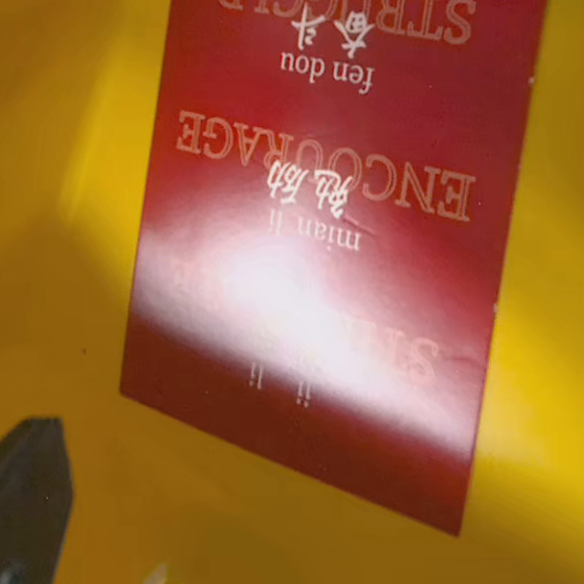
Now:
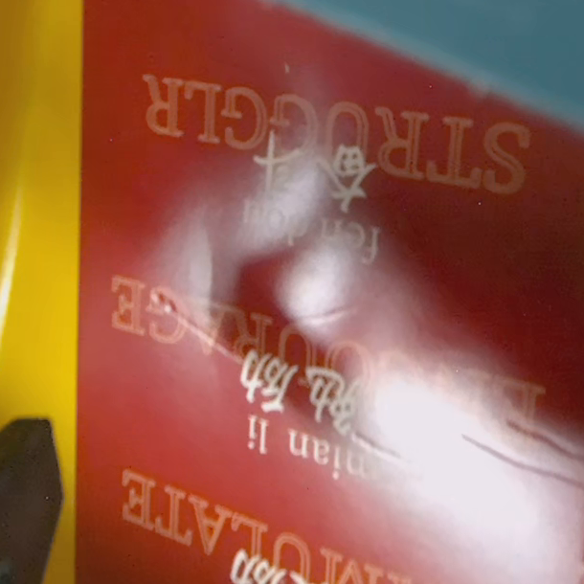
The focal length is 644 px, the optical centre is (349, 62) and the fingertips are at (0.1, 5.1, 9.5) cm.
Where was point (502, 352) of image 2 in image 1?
[449, 153]
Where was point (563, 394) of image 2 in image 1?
[487, 182]
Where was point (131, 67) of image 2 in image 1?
out of view
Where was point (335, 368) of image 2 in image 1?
[335, 169]
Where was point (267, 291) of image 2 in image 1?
[292, 116]
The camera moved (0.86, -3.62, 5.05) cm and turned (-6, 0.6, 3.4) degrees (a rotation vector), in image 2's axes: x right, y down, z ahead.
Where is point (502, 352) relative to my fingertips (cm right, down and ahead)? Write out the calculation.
Same point in image 1: (449, 153)
Lens distortion: small
With the camera's turn undone = (449, 153) rotated by (6, -0.6, -3.4) degrees = (444, 79)
Shift in y = 79 − 352 = -273 px
Pixels from centre = 79 − 62 = 17 px
Depth = (focal length × move down − pixels from centre × move ahead) ÷ shift = (644 × (-3.62) − 17 × 5.05) ÷ (-273) = (-2331.28 − 85.85) ÷ (-273) = -2417.13 ÷ (-273) = 8.9 cm
Right of the camera ≈ 2.1 cm
Down from the camera ≈ 3.7 cm
Offset = (right, down, depth) − fingertips = (2.1, 3.7, 8.9) − (0.1, 5.1, 9.5) = (2.0, -1.4, -0.6) cm
Between the fingers? maybe
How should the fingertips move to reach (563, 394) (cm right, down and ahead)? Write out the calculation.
Same point in image 1: (487, 182)
Lens distortion: small
With the camera's turn undone = (487, 182) rotated by (6, -0.6, -3.4) degrees = (483, 105)
Shift in y = 105 − 394 = -289 px
Pixels from centre = 105 − 62 = 43 px
Depth = (focal length × move down − pixels from centre × move ahead) ÷ shift = (644 × (-3.62) − 43 × 5.05) ÷ (-289) = (-2331.28 − 217.15) ÷ (-289) = -2548.43 ÷ (-289) = 8.8 cm
Right of the camera ≈ 2.9 cm
Down from the camera ≈ 4.2 cm
Offset = (right, down, depth) − fingertips = (2.9, 4.2, 8.8) − (0.1, 5.1, 9.5) = (2.8, -0.9, -0.7) cm
Between the fingers? maybe
